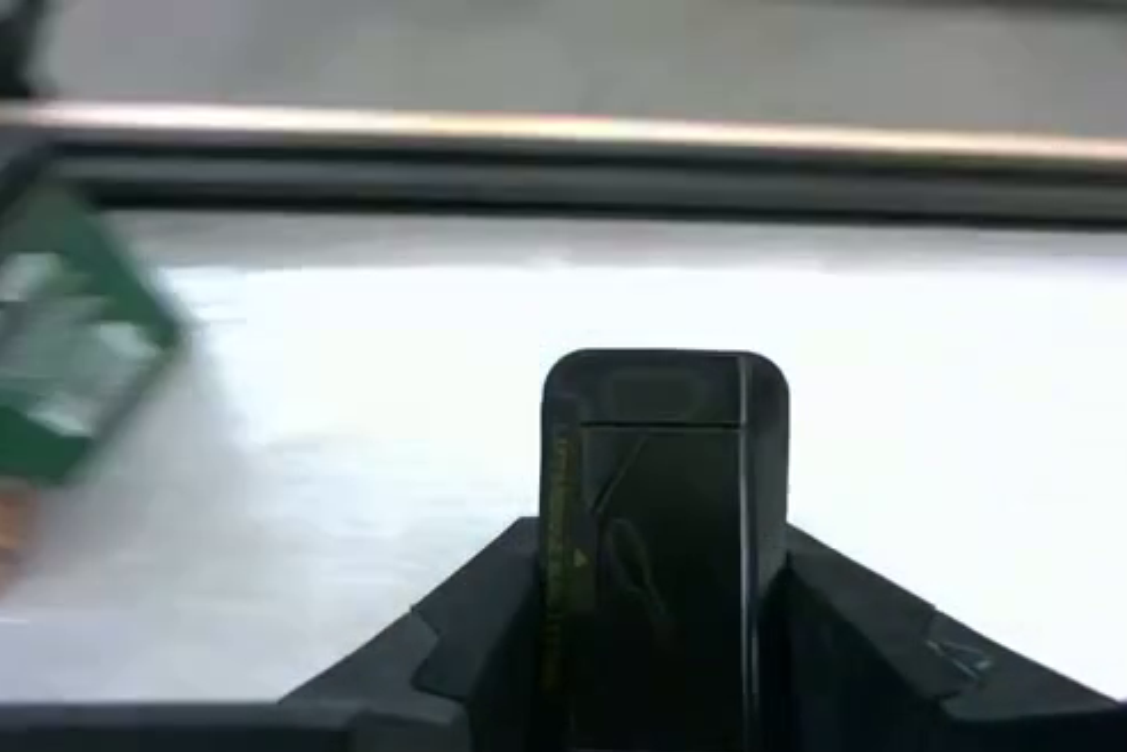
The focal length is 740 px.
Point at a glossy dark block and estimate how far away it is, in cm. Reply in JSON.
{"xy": [661, 549], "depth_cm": 8.4}
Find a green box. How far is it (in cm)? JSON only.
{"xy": [28, 341], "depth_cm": 16.8}
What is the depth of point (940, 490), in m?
0.238
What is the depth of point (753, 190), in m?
0.252
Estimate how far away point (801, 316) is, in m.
0.252
